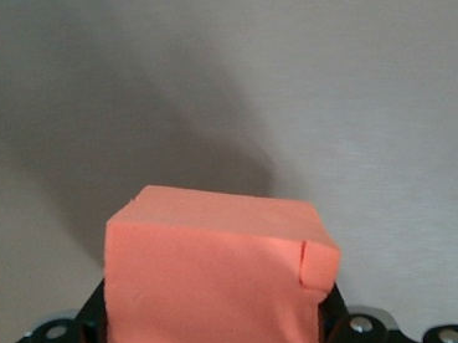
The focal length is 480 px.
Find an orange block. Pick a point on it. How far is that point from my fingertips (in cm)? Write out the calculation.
Where the fingertips would meet: at (220, 276), depth ≈ 16.4 cm
Orange block: at (220, 278), depth ≈ 12.1 cm
Forward = object depth − fingertip depth = 12.1 − 16.4 = -4.3 cm
Right of the fingertips ≈ 0.3 cm
Down from the fingertips ≈ -1.5 cm
Total distance = √(forward² + right² + down²) = √((-4.3)² + 0.3² + (-1.5)²) = 4.6 cm
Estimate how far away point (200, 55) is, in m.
0.202
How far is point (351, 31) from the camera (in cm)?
20.4
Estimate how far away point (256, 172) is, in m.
0.204
